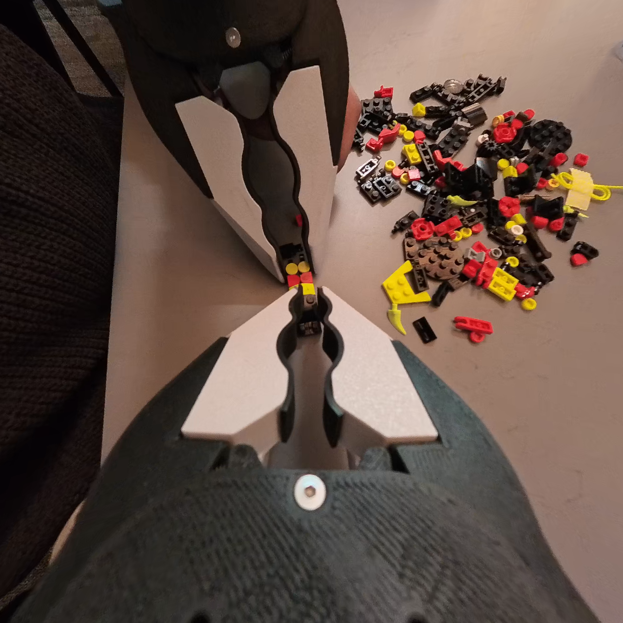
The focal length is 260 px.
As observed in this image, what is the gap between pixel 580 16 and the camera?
240 millimetres

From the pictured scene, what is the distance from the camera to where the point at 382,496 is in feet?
0.16

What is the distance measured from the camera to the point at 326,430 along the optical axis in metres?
0.08

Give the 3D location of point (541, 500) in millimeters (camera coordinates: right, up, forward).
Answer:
(131, -108, 149)

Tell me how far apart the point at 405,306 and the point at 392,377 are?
10.7cm

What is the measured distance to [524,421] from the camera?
15.9 centimetres

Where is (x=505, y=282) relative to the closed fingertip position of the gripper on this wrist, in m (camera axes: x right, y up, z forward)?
(0.129, 0.005, 0.022)

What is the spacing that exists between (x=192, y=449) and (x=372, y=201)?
188 millimetres

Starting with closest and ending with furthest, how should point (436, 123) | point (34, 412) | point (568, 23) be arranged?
point (34, 412) < point (436, 123) < point (568, 23)

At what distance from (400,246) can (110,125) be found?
25.7 centimetres

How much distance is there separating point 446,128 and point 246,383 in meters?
0.25

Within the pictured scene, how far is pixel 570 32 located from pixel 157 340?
433 millimetres

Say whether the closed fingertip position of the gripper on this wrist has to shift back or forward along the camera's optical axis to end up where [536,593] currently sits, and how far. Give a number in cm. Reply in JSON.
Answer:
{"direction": "back", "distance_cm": 11.4}

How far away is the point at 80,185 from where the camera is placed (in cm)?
15.6

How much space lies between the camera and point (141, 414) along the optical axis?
6.8cm

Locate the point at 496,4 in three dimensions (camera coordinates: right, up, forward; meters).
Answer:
(0.172, 0.285, 0.243)

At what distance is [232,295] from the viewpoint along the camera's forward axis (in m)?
0.18

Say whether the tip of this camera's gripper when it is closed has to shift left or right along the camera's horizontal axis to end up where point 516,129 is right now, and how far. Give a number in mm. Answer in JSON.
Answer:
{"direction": "right", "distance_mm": 163}

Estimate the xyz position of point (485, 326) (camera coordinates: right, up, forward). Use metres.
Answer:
(0.112, -0.010, 0.169)

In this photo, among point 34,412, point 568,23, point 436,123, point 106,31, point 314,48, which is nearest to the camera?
point 314,48

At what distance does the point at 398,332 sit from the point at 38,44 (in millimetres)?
444

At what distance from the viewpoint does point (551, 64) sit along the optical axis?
0.23m

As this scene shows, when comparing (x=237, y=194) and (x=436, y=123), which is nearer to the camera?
(x=237, y=194)

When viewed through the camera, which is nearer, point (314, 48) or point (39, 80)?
point (314, 48)

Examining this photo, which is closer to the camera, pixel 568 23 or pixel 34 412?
pixel 34 412

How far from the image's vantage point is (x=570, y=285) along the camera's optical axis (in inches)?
7.07

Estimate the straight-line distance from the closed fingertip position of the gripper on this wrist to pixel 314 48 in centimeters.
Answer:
10.7
